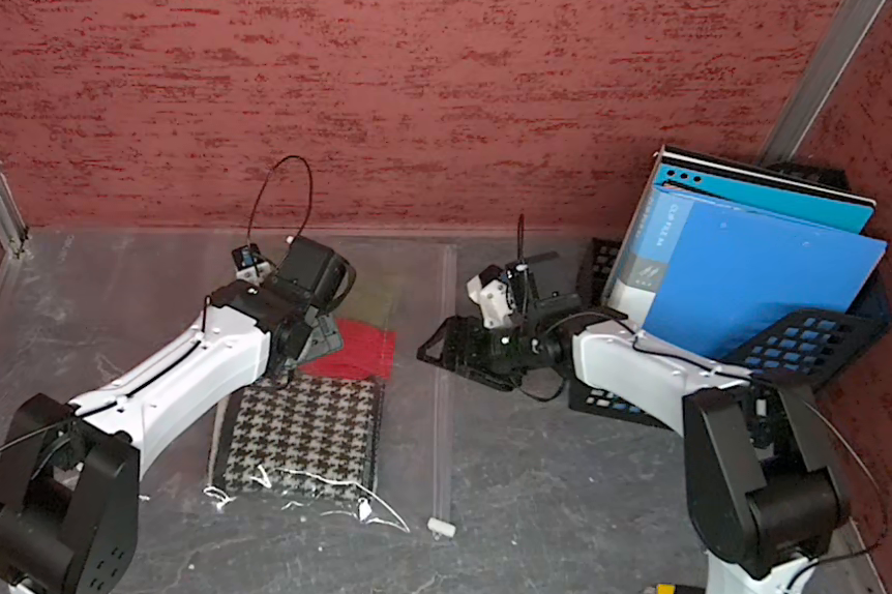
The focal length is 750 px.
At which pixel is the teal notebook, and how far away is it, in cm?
(701, 175), 87.6 cm
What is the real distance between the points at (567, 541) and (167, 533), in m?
0.49
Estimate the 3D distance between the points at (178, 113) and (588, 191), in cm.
64.3
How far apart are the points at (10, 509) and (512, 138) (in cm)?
86.4
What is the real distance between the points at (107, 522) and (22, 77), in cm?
77.9
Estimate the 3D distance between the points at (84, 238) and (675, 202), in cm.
87.8
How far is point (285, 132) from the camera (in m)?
1.10
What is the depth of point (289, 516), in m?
0.92
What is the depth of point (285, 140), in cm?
111.4
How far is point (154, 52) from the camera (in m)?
1.00
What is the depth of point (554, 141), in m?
1.11
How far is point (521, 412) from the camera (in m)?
1.03
